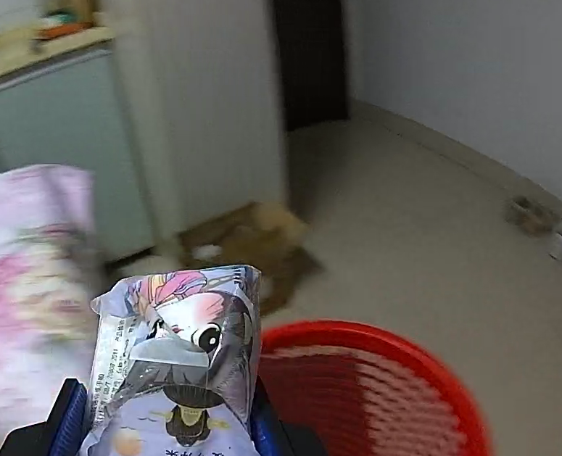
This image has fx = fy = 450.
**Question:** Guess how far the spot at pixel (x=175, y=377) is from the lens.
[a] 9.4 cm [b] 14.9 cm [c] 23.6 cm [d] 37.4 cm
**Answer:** [a] 9.4 cm

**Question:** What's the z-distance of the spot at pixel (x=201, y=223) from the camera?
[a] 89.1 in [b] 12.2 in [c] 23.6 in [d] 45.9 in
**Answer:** [d] 45.9 in

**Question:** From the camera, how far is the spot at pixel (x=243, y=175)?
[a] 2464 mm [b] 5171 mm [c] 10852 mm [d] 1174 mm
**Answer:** [d] 1174 mm

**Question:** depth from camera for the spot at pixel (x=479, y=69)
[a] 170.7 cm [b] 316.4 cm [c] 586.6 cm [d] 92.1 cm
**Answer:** [a] 170.7 cm

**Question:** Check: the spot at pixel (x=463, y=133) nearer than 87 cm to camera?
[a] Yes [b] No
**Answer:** [b] No

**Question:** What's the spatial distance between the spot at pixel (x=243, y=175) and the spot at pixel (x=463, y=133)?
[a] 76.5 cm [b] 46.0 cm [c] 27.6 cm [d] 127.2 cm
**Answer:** [d] 127.2 cm

